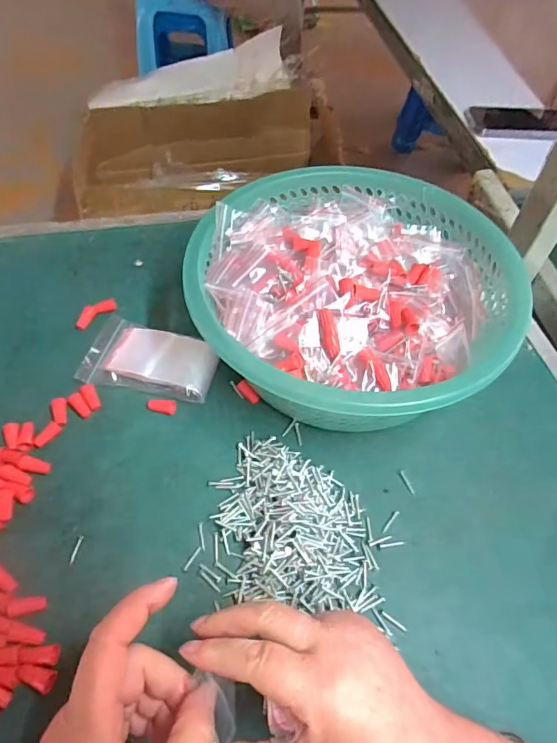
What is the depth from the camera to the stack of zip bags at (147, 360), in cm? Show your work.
Opposite edges: (90, 347), (212, 379)
Physical size across the line of sight ≈ 11.5 cm
Size in pixels = sqrt((212 - 90)^2 + (379 - 347)^2) = 126 px
Focal length ≈ 480 px
Distance from the camera = focal length * physical size / size in pixels = 480 * 11.5 / 126 = 43.8 cm
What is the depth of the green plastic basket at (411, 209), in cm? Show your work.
Opposite edges: (184, 299), (532, 299)
Physical size across the line of sight ≈ 31.3 cm
Size in pixels = 532 - 184 = 348 px
Distance from the camera = focal length * physical size / size in pixels = 480 * 31.3 / 348 = 43.2 cm
